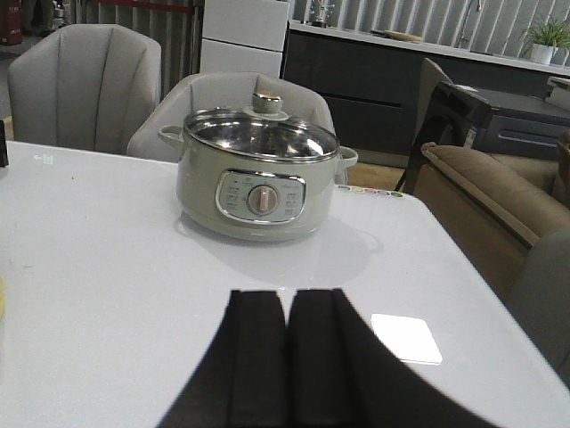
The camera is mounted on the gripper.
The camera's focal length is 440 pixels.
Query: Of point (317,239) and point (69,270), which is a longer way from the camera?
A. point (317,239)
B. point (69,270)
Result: A. point (317,239)
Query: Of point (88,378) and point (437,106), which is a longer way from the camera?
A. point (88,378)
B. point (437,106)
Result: B. point (437,106)
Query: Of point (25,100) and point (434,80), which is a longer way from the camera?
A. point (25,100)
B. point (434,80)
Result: B. point (434,80)
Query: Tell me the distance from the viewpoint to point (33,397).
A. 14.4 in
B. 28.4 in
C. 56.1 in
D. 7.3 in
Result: A. 14.4 in
